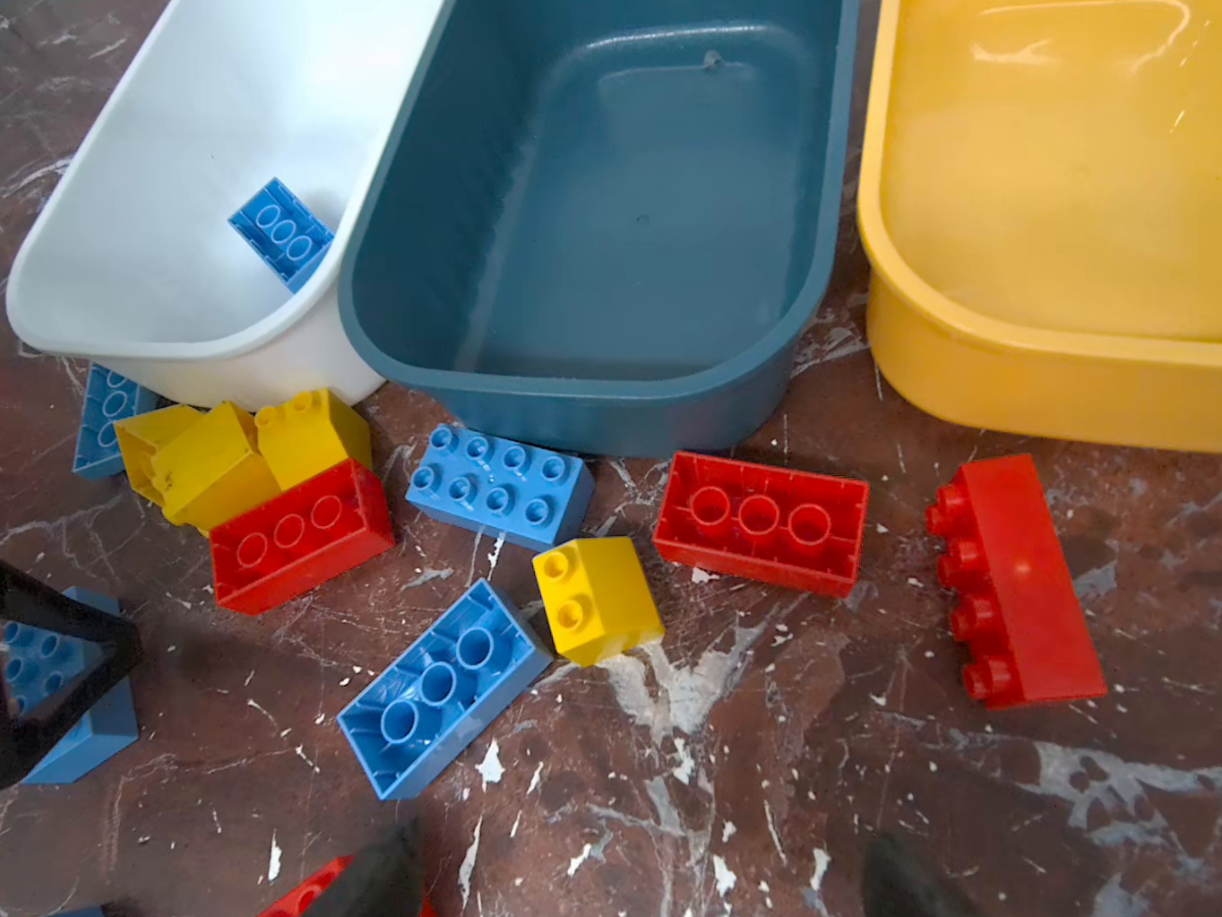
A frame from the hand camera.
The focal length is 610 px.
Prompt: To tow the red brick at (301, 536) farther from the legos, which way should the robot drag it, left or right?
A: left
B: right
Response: A

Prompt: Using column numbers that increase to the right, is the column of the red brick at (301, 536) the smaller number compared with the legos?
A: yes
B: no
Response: A

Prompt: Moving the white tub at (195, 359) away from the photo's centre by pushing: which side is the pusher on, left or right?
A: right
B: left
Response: A

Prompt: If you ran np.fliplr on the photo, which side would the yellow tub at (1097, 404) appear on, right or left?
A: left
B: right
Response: A

